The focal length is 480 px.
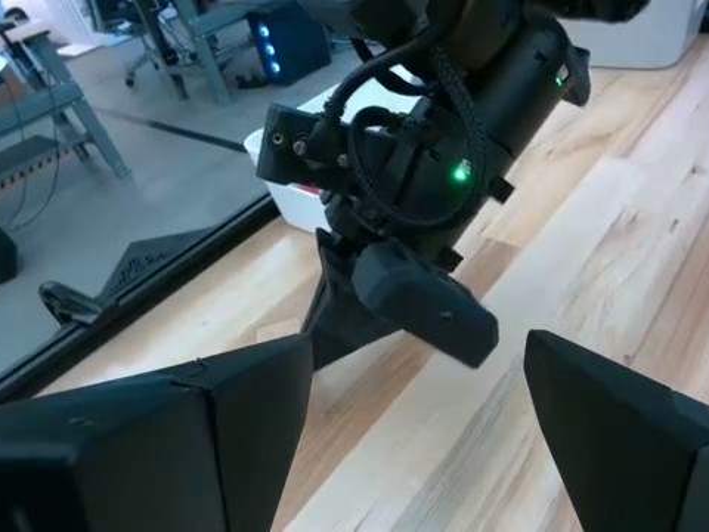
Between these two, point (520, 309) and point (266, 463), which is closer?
point (266, 463)

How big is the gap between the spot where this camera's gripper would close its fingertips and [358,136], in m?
0.128

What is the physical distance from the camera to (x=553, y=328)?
0.296 m

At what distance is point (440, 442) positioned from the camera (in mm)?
256

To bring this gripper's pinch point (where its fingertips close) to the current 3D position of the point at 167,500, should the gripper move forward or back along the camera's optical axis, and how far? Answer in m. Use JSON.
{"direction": "back", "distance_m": 0.060}

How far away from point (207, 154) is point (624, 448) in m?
3.054

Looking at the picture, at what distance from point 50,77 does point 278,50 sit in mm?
1384

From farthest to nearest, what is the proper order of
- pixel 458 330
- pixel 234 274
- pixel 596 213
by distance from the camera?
pixel 234 274 > pixel 596 213 > pixel 458 330

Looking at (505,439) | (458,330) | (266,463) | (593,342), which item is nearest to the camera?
(266,463)

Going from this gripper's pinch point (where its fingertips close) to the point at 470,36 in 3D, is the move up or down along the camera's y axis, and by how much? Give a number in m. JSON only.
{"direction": "up", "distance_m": 0.110}

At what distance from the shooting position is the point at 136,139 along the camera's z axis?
11.082 feet

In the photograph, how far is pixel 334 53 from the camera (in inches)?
143.44

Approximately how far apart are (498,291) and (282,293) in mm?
166

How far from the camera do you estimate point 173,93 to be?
3939 mm

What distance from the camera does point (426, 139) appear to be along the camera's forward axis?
0.715 feet

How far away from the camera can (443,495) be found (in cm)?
23.4

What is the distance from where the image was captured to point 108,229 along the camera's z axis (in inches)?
97.05

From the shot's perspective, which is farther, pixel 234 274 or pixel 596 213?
pixel 234 274

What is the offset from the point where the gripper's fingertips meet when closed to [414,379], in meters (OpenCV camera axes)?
(0.023, 0.049, 0.183)

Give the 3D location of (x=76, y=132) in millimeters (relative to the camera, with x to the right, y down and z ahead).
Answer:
(-1713, -823, 3006)

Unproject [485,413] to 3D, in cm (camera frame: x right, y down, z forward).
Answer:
(7.3, 8.2, 26.3)

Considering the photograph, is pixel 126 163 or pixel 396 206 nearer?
pixel 396 206

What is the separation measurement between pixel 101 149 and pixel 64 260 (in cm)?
91.8

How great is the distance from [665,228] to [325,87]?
3115mm

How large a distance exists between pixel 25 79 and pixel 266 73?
146.4cm

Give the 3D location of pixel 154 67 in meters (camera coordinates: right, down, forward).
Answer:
(-1.841, -1.832, 4.484)

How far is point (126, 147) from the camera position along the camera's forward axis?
3.295 meters
